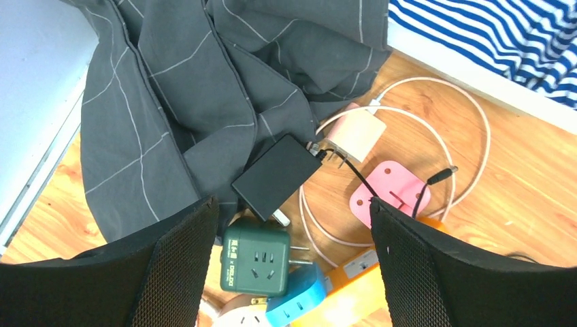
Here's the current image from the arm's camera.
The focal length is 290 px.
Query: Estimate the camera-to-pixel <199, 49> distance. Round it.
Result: 10 in.
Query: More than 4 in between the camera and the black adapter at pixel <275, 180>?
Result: Yes
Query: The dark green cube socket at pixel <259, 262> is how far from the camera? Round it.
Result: About 10 in.
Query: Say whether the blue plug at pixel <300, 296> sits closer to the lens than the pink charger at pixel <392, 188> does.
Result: Yes
